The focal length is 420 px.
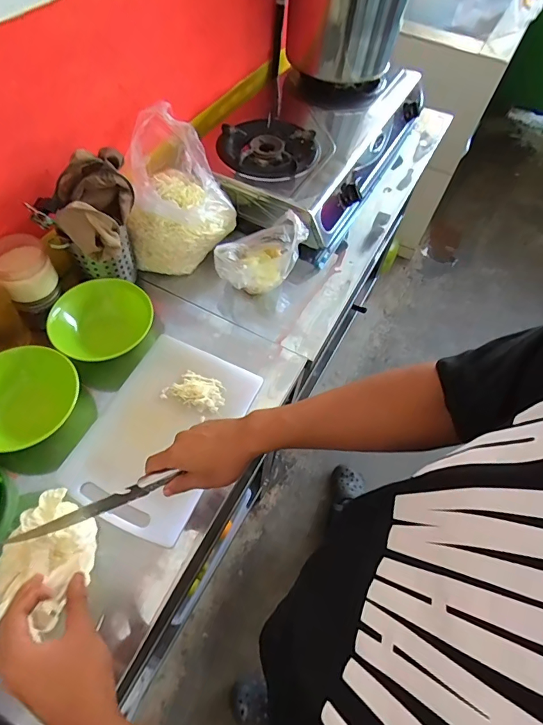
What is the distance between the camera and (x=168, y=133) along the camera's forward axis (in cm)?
78.9

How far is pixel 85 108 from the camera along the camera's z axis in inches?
26.81

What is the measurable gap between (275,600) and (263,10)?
1.56 meters

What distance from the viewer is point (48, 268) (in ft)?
2.29

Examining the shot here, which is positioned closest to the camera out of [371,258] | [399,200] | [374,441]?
[374,441]

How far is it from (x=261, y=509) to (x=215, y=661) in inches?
16.23

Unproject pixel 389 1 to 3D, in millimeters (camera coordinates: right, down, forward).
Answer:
(251, -775, 886)

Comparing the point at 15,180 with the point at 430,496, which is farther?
the point at 15,180

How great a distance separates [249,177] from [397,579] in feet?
2.53

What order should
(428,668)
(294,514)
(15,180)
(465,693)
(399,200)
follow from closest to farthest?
(465,693), (428,668), (15,180), (399,200), (294,514)

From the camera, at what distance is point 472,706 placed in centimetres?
22.8

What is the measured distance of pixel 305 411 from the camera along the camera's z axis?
0.47 metres

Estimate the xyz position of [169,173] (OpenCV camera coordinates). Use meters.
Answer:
(-0.207, -0.383, 0.831)

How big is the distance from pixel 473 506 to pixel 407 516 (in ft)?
0.29

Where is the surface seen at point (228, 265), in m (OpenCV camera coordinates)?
(-0.081, -0.180, 0.772)

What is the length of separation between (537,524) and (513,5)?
5.959 feet

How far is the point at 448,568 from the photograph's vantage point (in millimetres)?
284

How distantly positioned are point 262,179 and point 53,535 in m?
0.73

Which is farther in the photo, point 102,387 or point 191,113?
point 191,113

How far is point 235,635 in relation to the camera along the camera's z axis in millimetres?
1190

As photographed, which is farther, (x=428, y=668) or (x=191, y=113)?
(x=191, y=113)

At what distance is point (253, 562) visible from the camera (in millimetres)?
1301

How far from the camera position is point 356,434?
0.46 metres
